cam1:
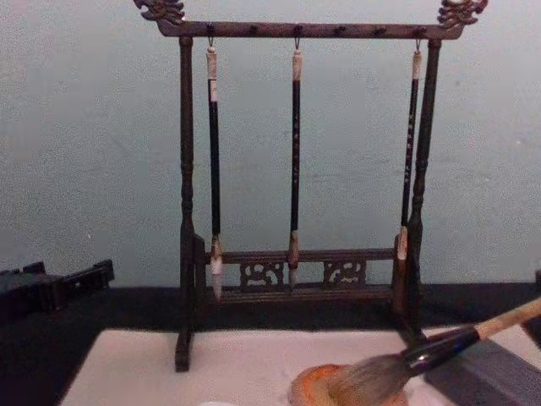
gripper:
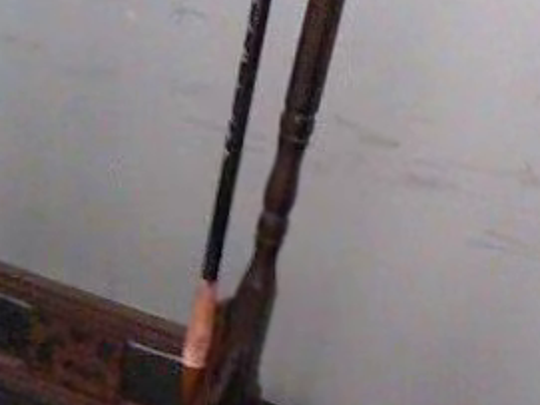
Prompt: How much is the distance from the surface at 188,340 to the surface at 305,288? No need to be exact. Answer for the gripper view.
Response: They're about 17 cm apart.

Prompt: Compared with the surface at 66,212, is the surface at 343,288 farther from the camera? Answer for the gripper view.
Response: No.

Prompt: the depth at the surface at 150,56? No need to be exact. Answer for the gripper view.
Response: Close to 49 cm.

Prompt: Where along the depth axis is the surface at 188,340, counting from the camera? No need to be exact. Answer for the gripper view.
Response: Estimated at 32 cm.

